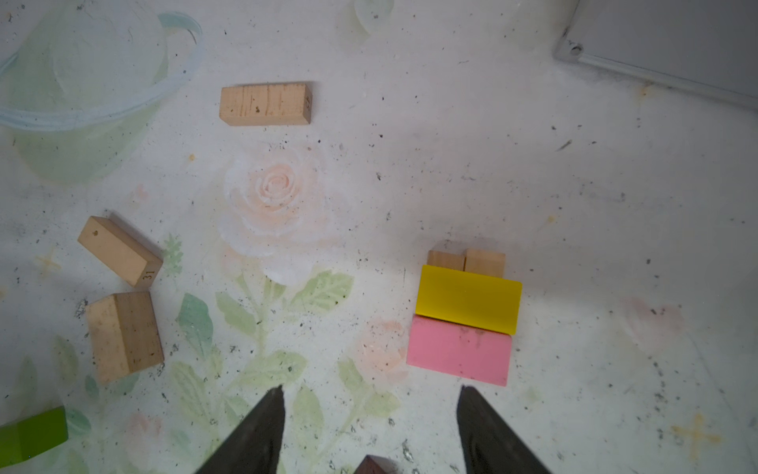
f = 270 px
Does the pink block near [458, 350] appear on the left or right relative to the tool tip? Right for the pink block near [458, 350].
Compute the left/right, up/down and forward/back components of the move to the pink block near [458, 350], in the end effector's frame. It's 5.5 centimetres right, 3.7 centimetres down and 5.8 centimetres forward.
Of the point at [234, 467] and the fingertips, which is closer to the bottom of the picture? The point at [234, 467] is closer to the bottom edge than the fingertips.
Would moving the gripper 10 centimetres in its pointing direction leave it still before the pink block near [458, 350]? No
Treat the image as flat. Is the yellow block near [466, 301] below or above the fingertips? In the image, the yellow block near [466, 301] is above the fingertips.
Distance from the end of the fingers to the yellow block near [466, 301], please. Roughly 9.4 centimetres.
